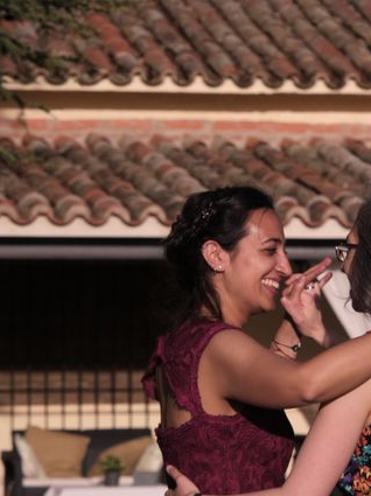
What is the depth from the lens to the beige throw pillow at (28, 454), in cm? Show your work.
Opposite edges: (19, 433), (33, 479)
Real size across the view ≈ 35.4 cm
Size in pixels = √((33 - 19)² + (479 - 433)²) = 48 px
Focal length ≈ 1610 px
Distance = focal length · real size / size in pixels = 1610 · 35.4 / 48 = 1187.4 cm
